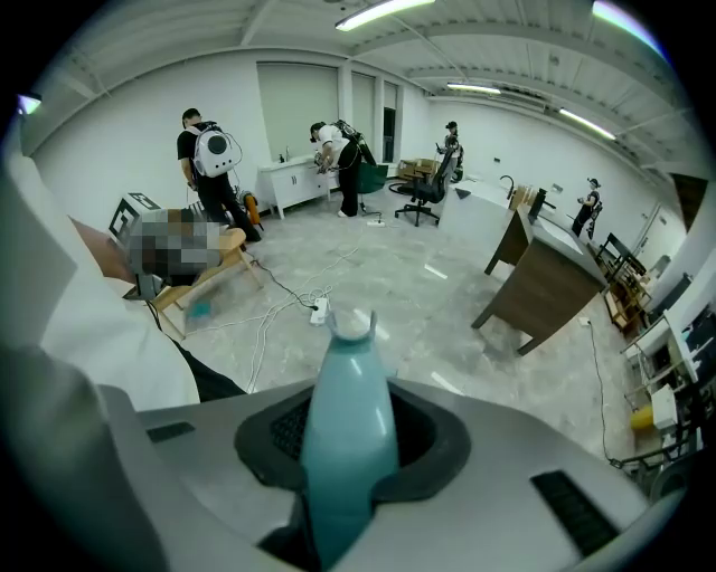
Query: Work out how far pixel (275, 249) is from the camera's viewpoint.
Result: 177.9 centimetres
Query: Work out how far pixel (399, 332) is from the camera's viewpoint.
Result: 106.6 centimetres
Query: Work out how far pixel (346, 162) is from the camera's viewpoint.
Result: 173.7 centimetres
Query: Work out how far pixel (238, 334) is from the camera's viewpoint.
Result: 106.2 centimetres
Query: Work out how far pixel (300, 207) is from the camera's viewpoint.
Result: 269.3 centimetres
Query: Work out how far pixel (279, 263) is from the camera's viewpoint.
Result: 160.9 centimetres
